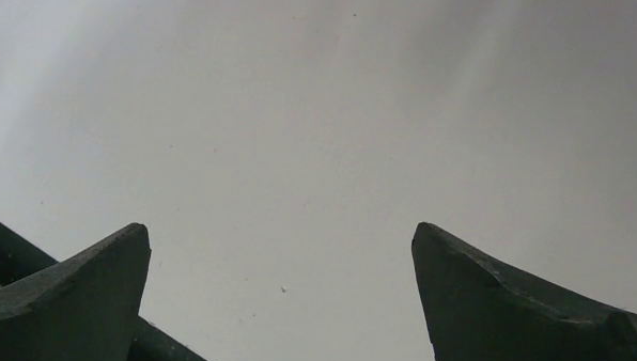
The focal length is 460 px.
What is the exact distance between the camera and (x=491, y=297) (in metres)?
0.097

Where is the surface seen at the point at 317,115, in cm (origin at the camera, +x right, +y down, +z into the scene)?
(-0.1, -4.9, 35.2)

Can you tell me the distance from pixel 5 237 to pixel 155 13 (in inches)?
8.98

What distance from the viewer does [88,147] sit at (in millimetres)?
369

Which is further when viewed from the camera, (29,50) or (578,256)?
(29,50)

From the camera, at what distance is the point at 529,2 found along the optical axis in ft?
1.156

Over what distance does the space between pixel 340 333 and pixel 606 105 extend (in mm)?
241

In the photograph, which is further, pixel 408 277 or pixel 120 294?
pixel 408 277

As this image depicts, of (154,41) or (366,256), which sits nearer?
(366,256)

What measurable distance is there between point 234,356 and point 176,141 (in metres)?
0.169

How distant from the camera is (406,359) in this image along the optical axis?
0.306m

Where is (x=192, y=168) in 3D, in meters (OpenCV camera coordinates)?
(-0.098, -0.010, 0.354)

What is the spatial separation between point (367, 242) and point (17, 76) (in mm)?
341

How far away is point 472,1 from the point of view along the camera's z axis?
358 mm

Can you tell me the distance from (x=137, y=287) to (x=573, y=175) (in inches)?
11.57

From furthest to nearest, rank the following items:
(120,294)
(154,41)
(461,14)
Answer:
(154,41) → (461,14) → (120,294)

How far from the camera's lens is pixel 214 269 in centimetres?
33.4

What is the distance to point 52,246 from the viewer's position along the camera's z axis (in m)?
0.353

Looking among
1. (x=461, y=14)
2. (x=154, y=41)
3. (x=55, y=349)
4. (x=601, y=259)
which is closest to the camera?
(x=55, y=349)

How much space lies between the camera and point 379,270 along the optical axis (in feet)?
1.052

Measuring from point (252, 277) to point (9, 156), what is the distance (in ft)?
0.790

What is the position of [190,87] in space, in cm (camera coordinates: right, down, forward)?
(-10.5, -7.6, 37.0)

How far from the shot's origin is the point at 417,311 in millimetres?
312
